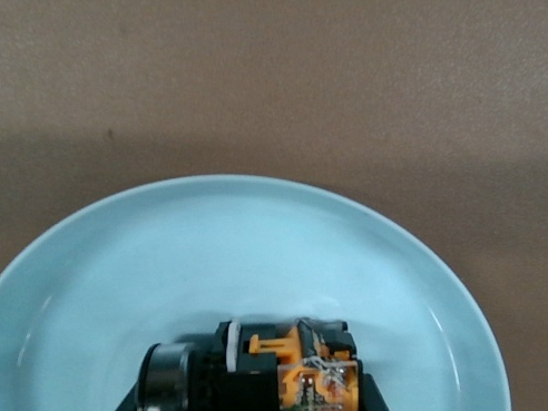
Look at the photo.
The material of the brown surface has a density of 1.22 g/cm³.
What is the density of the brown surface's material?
Its density is 1.22 g/cm³.

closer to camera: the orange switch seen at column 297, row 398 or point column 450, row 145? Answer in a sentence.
That's the orange switch seen at column 297, row 398.

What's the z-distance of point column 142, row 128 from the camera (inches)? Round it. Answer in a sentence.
The camera is 6 inches from point column 142, row 128.

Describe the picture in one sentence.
A black and orange mechanical-looking part is at the bottom of the view, in front of a glossy pale blue plate on a plain brown surface.

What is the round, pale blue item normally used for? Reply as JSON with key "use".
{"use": "serving or holding food"}

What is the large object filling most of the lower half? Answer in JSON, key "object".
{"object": "plate"}

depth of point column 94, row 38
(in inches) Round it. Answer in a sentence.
It's 6 inches away.

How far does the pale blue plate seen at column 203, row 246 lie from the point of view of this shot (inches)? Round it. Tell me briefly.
Somewhere near 6 inches.

